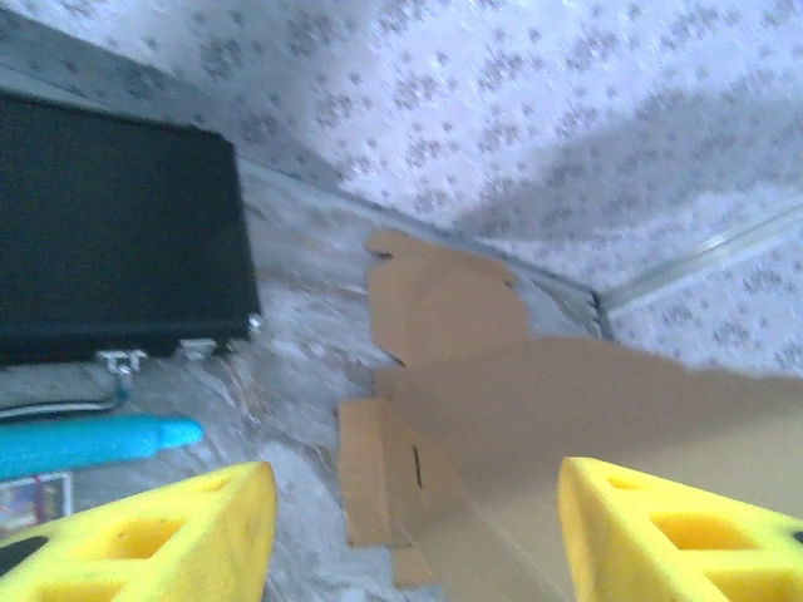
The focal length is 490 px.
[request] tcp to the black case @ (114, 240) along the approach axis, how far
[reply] around 27.8cm
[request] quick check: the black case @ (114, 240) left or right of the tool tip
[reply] left
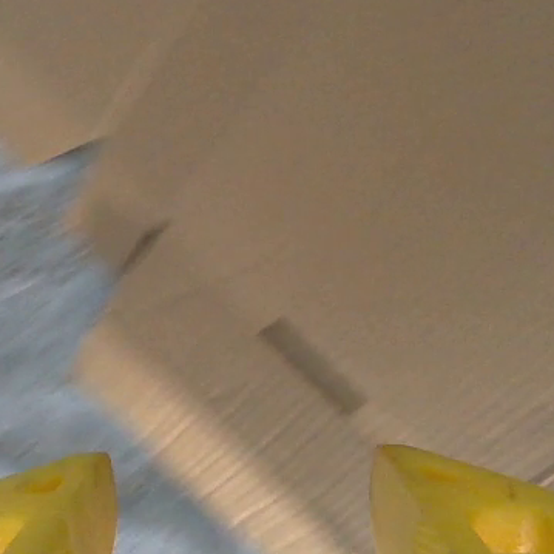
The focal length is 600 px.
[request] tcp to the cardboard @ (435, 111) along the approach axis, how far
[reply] around 10.8cm
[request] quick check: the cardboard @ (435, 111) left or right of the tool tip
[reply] right
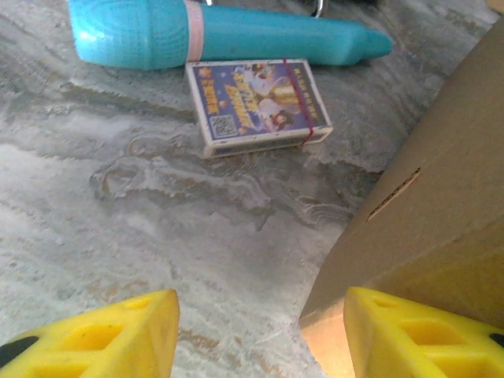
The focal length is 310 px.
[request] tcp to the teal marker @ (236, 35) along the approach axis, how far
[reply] around 15.0cm
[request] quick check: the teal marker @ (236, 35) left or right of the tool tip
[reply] left
